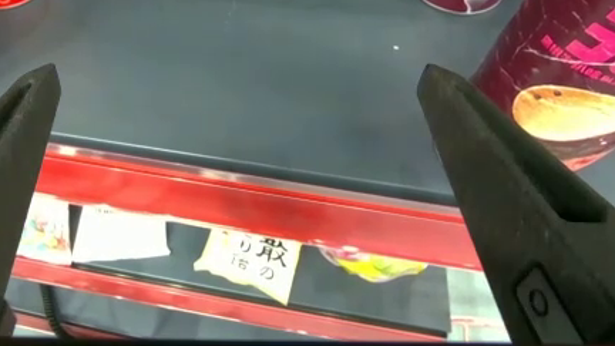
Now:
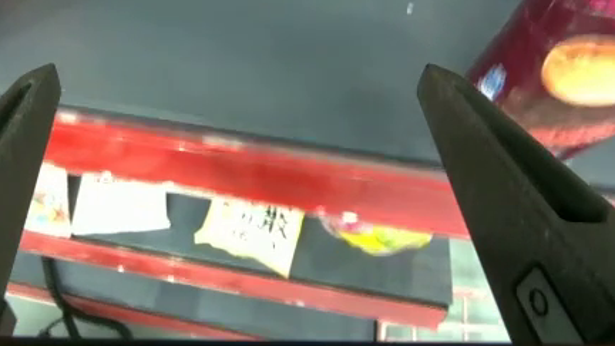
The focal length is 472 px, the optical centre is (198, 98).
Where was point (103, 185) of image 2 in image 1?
[103, 215]
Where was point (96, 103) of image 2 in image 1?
[95, 137]
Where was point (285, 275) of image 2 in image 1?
[284, 303]
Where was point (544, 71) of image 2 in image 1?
[515, 109]
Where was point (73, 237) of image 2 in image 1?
[73, 264]
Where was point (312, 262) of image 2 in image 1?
[311, 290]
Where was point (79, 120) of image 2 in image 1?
[78, 152]
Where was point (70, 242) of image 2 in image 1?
[70, 270]
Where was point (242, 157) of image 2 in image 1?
[241, 187]
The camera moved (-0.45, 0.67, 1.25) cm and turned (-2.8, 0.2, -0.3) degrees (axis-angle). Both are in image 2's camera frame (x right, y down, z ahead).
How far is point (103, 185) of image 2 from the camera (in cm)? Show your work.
Match in image 1: (103, 215)
Lens distortion: small
With the camera's turn undone = (103, 215) rotated by (2.8, -0.2, 0.3) degrees = (102, 190)
Parallax in y = 190 - 185 = 5 px, too small to triangulate
Depth ≈ 66.2 cm
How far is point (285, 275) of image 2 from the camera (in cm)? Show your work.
Match in image 1: (284, 303)
Lens distortion: small
With the camera's turn undone = (284, 303) rotated by (2.8, -0.2, 0.3) degrees = (280, 276)
Parallax in x = 280 - 285 = -5 px, too small to triangulate
Depth ≈ 60.5 cm
